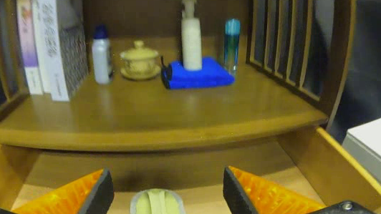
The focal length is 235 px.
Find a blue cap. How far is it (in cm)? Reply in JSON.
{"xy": [101, 32], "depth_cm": 43.5}
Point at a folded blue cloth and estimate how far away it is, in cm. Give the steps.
Pixel: (199, 75)
Endpoints: (163, 77), (224, 70)
Size in pixels = √((224 - 163)² + (77 - 70)²) = 61 px
Physical size ≈ 13.0 cm
Distance = focal length · physical size / size in pixels = 235 · 13.0 / 61 = 50.1 cm
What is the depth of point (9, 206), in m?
0.24
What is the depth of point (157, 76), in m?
0.51
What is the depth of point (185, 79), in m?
0.45
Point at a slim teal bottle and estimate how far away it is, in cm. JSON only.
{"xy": [231, 44], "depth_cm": 49.3}
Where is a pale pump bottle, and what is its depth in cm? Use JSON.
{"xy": [191, 35], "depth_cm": 49.1}
